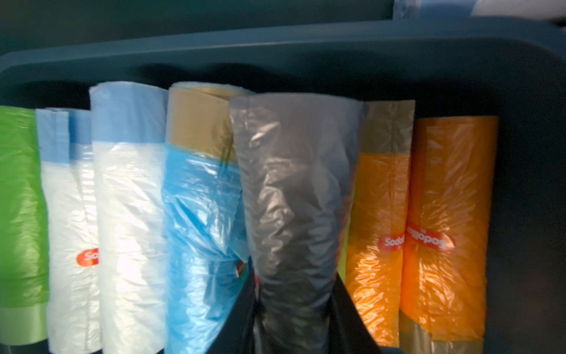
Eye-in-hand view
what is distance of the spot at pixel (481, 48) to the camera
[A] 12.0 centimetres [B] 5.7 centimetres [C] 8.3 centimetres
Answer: C
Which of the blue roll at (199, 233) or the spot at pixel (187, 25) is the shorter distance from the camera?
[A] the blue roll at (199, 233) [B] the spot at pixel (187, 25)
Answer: A
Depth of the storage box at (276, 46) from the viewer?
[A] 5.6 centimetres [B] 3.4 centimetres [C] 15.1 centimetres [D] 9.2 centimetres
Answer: D
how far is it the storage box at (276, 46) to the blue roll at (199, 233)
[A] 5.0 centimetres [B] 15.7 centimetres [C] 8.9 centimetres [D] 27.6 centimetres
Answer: C
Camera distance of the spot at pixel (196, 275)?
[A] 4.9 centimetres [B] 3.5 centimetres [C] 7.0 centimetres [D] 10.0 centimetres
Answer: D
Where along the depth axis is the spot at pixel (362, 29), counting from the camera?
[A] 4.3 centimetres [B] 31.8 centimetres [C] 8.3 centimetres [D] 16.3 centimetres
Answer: C
